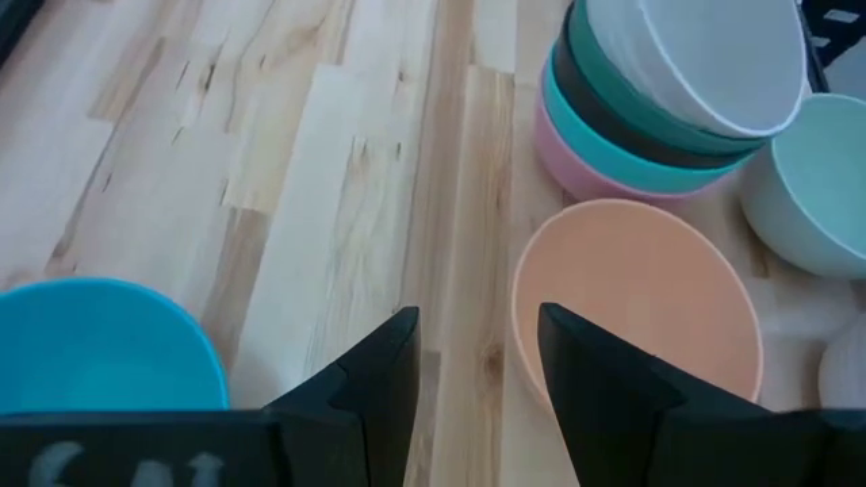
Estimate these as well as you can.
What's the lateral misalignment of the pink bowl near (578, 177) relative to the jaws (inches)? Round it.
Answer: Right 4 in
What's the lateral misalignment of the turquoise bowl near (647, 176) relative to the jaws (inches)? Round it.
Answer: Right 5 in
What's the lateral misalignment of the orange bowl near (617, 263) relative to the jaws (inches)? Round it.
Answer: Right 5 in
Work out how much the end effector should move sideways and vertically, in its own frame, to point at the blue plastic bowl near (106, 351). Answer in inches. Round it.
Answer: Left 8 in, down 3 in
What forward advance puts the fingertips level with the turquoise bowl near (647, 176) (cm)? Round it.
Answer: About 19 cm
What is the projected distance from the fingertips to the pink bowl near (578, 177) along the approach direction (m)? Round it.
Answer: About 0.22 m
